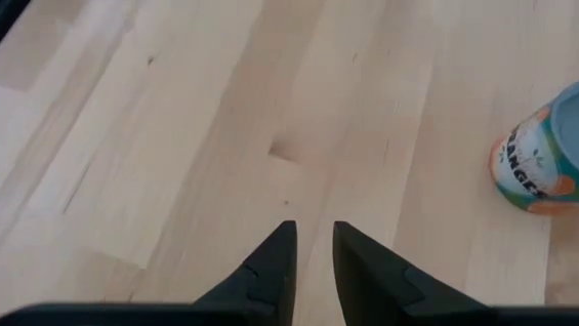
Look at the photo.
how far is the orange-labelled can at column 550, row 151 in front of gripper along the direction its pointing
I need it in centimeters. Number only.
7.3
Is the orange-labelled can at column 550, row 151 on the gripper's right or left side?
right
